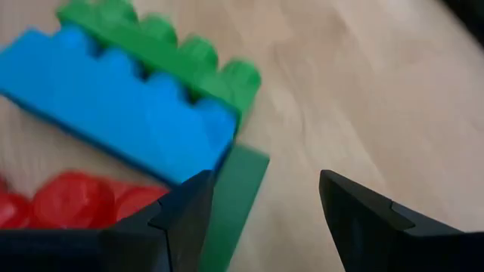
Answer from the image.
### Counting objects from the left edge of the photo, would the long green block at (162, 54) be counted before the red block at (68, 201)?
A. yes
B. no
B. no

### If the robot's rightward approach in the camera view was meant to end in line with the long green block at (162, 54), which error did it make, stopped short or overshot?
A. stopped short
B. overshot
B. overshot

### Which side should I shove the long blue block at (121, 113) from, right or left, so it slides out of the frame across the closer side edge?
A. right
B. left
A. right

